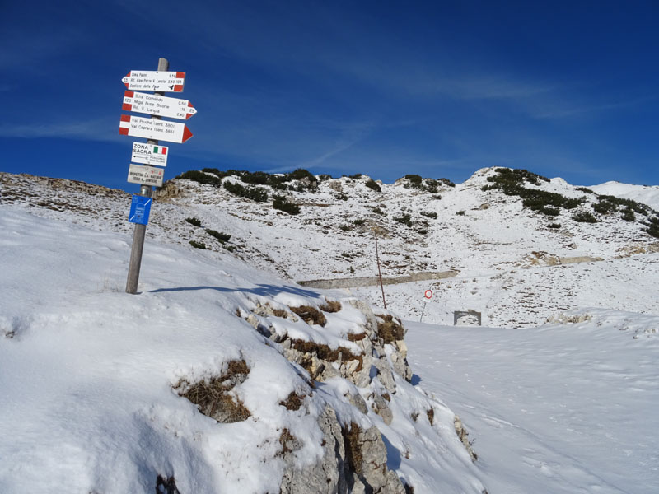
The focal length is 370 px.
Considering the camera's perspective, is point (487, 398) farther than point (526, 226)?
No

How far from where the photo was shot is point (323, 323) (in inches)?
312

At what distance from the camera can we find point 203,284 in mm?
7199

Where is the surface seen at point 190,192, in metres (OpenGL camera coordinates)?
(-16.55, 6.53, -43.62)

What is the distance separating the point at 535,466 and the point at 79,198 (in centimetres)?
2508

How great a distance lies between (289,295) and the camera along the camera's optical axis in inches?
320

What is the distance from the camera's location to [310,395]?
170 inches

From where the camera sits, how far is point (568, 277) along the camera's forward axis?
3073 centimetres

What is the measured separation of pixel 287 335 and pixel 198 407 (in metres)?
2.63

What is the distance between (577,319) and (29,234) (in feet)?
74.5

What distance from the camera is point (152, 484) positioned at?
2732 millimetres

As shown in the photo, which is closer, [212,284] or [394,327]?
[212,284]

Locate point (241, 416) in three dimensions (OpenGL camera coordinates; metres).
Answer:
(-0.92, -1.78, -3.84)

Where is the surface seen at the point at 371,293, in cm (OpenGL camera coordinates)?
(346, -379, -2983)

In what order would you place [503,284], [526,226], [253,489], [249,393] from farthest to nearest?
[526,226], [503,284], [249,393], [253,489]

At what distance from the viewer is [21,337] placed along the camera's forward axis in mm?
4043

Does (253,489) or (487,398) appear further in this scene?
(487,398)

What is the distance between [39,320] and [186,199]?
3923 cm

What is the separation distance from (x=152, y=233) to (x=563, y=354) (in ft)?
67.0

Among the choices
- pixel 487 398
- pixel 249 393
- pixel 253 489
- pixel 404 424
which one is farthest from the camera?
pixel 487 398

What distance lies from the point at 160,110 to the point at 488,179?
6639cm

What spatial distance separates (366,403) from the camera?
6418mm

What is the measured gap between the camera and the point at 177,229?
24.0 meters
